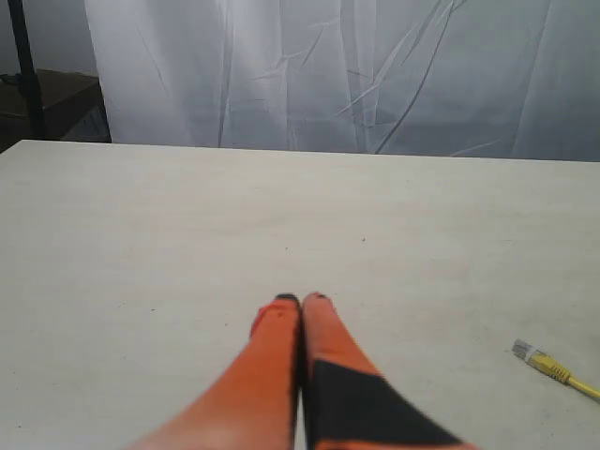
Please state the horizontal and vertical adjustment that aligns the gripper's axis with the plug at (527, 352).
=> Right: 0.174 m; down: 0.160 m
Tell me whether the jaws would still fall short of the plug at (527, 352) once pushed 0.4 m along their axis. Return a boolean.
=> False
